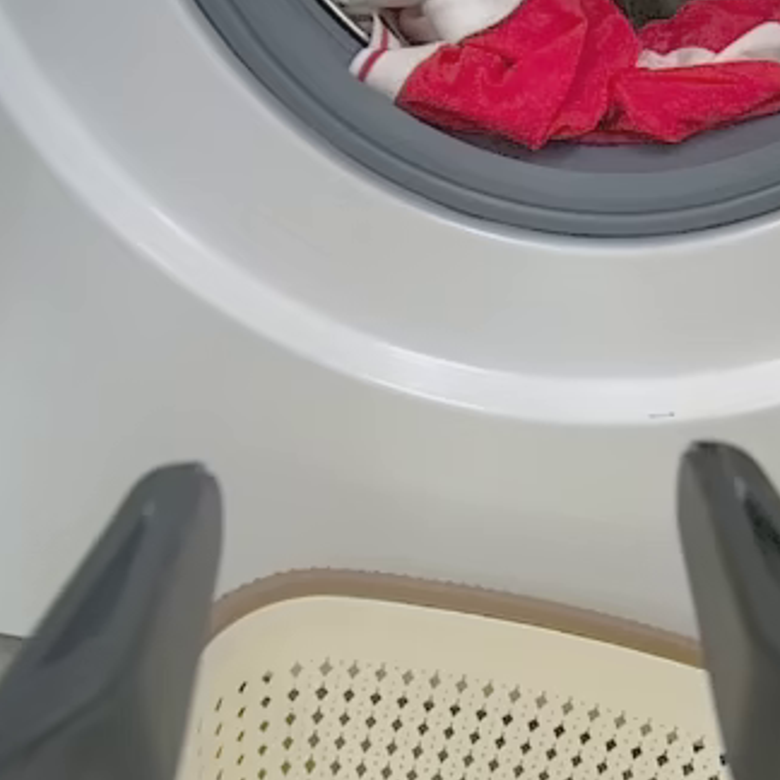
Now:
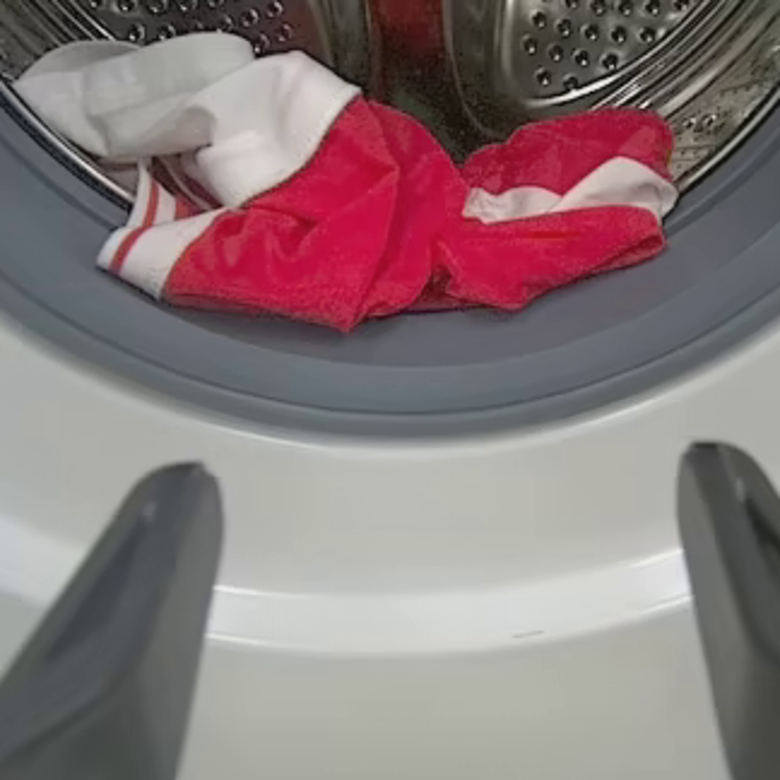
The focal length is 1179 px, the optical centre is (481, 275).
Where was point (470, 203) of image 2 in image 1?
[642, 58]
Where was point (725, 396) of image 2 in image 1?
out of view
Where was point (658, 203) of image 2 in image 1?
out of view
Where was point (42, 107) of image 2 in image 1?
out of view
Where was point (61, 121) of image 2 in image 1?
out of view
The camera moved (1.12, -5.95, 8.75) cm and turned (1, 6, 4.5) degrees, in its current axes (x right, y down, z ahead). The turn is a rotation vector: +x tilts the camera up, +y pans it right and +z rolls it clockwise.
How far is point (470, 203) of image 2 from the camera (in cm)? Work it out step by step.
Match in image 1: (642, 58)
Lens distortion: small
With the camera's turn undone = (642, 58) rotated by (-1, -6, -4.5) degrees = (501, 74)
Shift in y = 74 - 203 = -129 px
Pixels from centre = 74 - 275 = -201 px
Depth = (focal length * move down - pixels from centre * move ahead) / shift = (1179 * (-5.95) - (-201) * 8.75) / (-129) = (-7015.05 - (-1758.75)) / (-129) = -5256.3 / (-129) = 40.7 cm
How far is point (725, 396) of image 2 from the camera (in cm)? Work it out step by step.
Match in image 1: out of view, so can't triangulate
Estimated depth: about 37.0 cm
